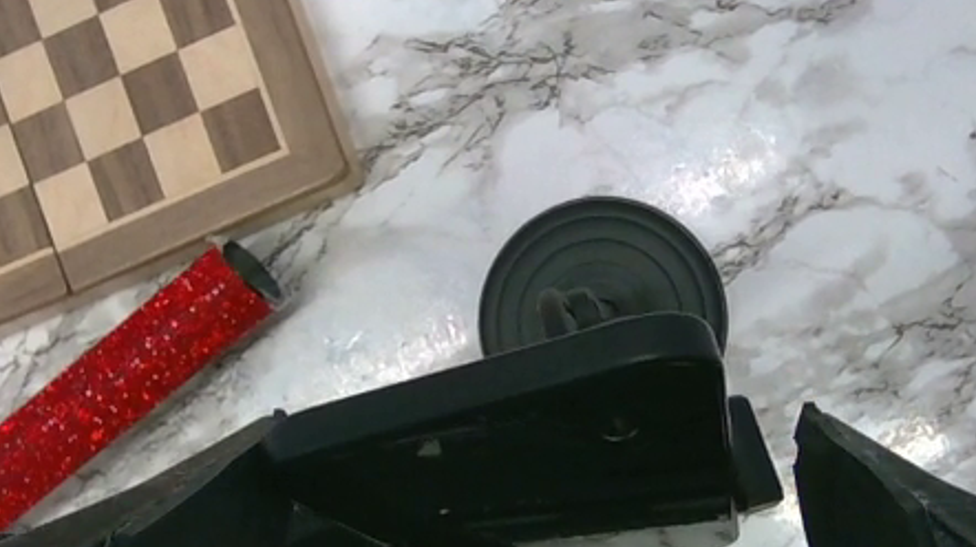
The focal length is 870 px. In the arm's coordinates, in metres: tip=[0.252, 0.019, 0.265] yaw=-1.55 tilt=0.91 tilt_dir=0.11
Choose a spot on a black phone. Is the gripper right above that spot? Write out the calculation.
Black phone: at (508, 420)
Where the gripper would land: (544, 439)
Gap right in the image ≈ -0.003 m
Gap up in the image ≈ 0.005 m
Image right, in the arm's axes = (cos(yaw), sin(yaw)) = (cos(-1.55), sin(-1.55)) = (0.021, -1.000)
Image up, in the arm's axes = (-sin(yaw), cos(yaw)) = (1.000, 0.021)
Move = gap right × image right + gap up × image up = -0.003 × (0.021, -1.000) + 0.005 × (1.000, 0.021) = (0.005, 0.003) m
New position = tip + move = (0.252, 0.019) + (0.005, 0.003) = (0.257, 0.022) m
Length of the move = √(0.005² + 0.003²) = 0.006 m
Lined up (within 0.02 m)? 0.006 < 0.02, so yes
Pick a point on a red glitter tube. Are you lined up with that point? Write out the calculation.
Red glitter tube: at (100, 387)
Where the gripper would land: (544, 439)
Gap right in the image ≈ -0.236 m
Gap up in the image ≈ 0.003 m
Image right, in the arm's axes = (cos(yaw), sin(yaw)) = (cos(-1.55), sin(-1.55)) = (0.021, -1.000)
Image up, in the arm's axes = (-sin(yaw), cos(yaw)) = (1.000, 0.021)
Move = gap right × image right + gap up × image up = -0.236 × (0.021, -1.000) + 0.003 × (1.000, 0.021) = (-0.002, 0.236) m
New position = tip + move = (0.252, 0.019) + (-0.002, 0.236) = (0.250, 0.255) m
Length of the move = √((-0.002)² + 0.236²) = 0.236 m
Lined up (within 0.02 m)? 0.236 ≥ 0.02, so no
